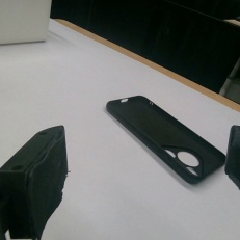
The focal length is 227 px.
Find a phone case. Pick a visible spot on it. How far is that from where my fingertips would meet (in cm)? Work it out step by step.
Where the fingertips would meet: pixel (144, 137), depth ~ 11.2 cm
Phone case: pixel (164, 137), depth ~ 29.8 cm
Ahead = object depth - fingertip depth = 29.8 - 11.2 = 18.6 cm
Right of the fingertips ~ 4.2 cm
Down from the fingertips ~ 1.1 cm
Straight-line distance = sqrt(ahead**2 + right**2 + down**2) = sqrt(18.6**2 + 4.2**2 + 1.1**2) = 19.1 cm
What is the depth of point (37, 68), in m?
0.371
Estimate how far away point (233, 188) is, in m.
0.255
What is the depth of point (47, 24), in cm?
45.4
